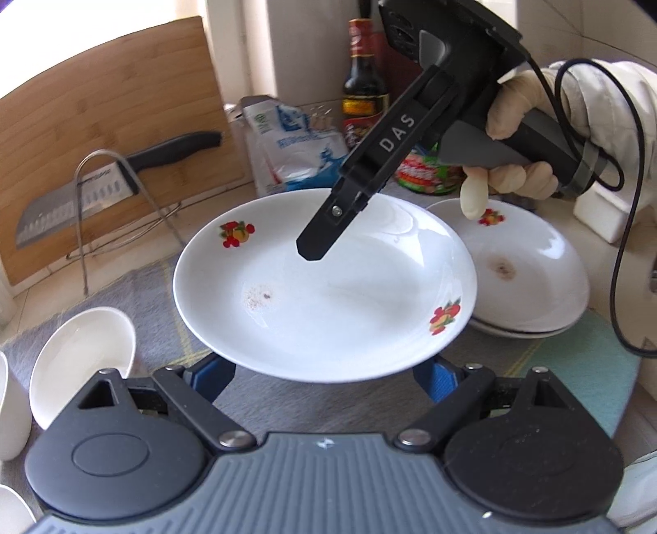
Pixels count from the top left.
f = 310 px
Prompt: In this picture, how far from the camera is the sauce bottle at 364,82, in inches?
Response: Maybe 14.6 inches.

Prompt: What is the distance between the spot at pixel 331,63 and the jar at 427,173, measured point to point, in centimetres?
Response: My estimate is 25.7 centimetres.

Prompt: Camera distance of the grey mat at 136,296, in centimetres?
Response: Looks like 28.7 centimetres.

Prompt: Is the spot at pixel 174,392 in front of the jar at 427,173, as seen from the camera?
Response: Yes

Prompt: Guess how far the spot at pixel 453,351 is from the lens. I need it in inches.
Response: 8.6 inches.

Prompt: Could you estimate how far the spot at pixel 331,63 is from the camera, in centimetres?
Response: About 42.8 centimetres.

